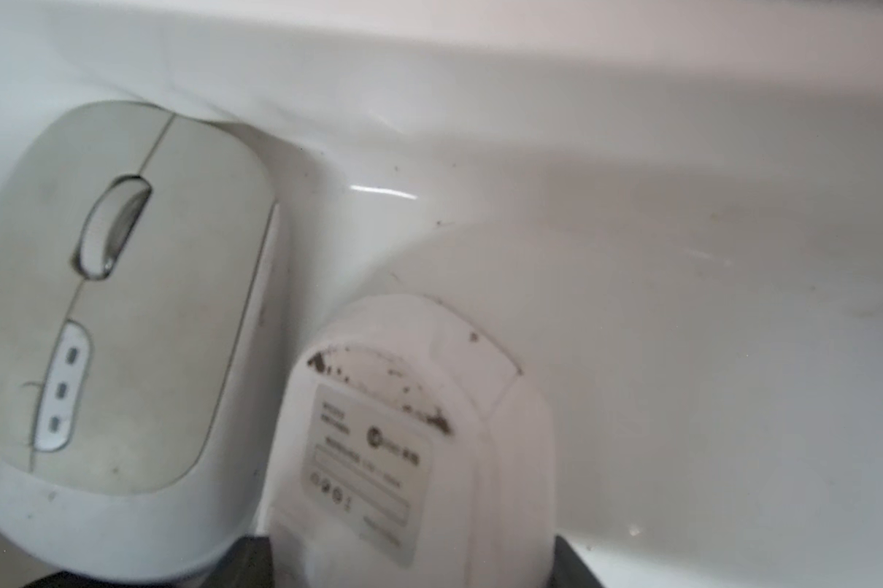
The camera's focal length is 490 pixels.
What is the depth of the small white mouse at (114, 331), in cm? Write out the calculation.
Real span ~ 8.7 cm
Opposite edges: (64, 567), (161, 110)
Span in pixels = sqrt((161 - 64)**2 + (567 - 110)**2) = 467 px
Depth = focal length * real span / span in pixels = 490 * 8.7 / 467 = 9.1 cm
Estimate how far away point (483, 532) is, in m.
0.070
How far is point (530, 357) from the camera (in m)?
0.107
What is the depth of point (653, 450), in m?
0.105
